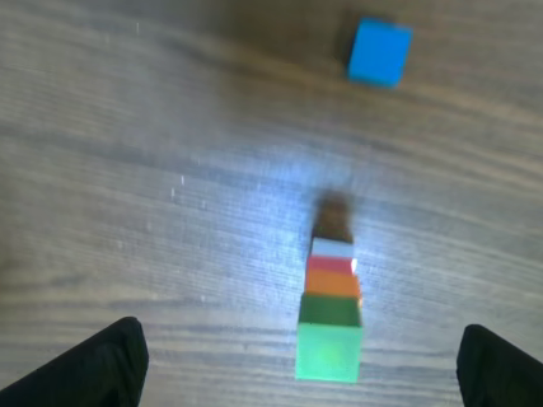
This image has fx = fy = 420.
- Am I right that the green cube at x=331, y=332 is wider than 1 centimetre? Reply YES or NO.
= YES
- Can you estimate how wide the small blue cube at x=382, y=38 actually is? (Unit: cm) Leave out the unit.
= 2.6
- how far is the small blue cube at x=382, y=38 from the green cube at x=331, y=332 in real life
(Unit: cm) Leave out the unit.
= 14.3
